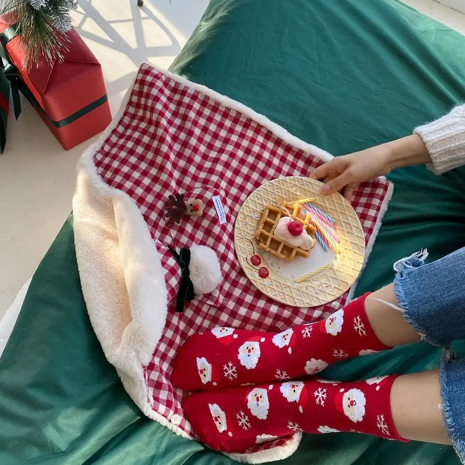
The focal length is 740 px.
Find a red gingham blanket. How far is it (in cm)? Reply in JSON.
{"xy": [208, 168], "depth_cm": 118.8}
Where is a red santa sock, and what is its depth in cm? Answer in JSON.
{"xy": [290, 412], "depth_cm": 100.8}
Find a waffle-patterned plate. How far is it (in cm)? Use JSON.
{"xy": [302, 270], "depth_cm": 112.6}
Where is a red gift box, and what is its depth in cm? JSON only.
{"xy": [60, 85], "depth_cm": 126.6}
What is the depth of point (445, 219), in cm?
117.3
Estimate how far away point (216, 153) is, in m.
1.201
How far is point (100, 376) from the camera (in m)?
1.057
